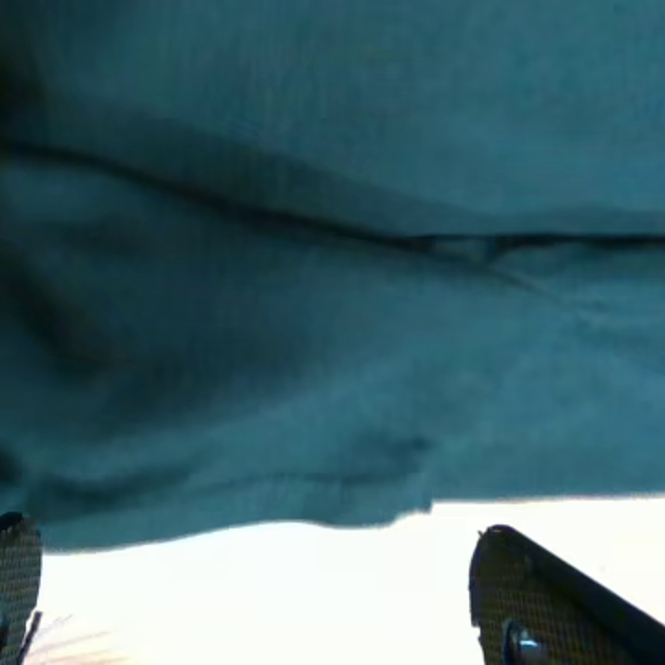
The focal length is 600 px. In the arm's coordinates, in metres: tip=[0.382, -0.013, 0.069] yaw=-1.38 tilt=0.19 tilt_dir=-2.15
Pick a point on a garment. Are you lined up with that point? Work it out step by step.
Garment: pixel (150, 270)
Spot straight below the gripper: (218, 301)
Offset right in the image ≈ -0.017 m
Offset up in the image ≈ 0.009 m
Image right, in the arm's axes = (cos(yaw), sin(yaw)) = (cos(-1.38), sin(-1.38)) = (0.190, -0.982)
Image up, in the arm's axes = (-sin(yaw), cos(yaw)) = (0.982, 0.190)
Move = offset right × image right + offset up × image up = -0.017 × (0.190, -0.982) + 0.009 × (0.982, 0.190) = (0.006, 0.018) m
Target = tip + move = (0.382, -0.013) + (0.006, 0.018) = (0.388, 0.005) m
Length of the move = √(0.006² + 0.018²) = 0.019 m
Lined up (within 0.02 m)? 0.019 < 0.02, so yes
